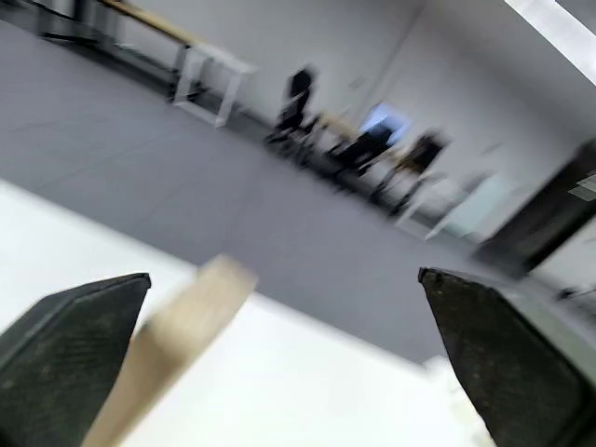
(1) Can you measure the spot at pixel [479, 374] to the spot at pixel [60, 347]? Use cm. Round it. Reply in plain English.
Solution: ~10 cm
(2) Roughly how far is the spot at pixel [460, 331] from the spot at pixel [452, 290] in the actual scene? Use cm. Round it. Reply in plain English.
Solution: It's about 1 cm.
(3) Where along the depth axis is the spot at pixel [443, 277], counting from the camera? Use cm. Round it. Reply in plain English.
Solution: 9 cm from the camera.
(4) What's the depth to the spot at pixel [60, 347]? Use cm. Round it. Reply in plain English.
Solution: About 6 cm.
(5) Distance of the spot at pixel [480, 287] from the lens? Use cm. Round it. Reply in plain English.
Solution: 7 cm or so.
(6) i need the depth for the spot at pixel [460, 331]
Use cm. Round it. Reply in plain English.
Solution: About 8 cm from the camera.
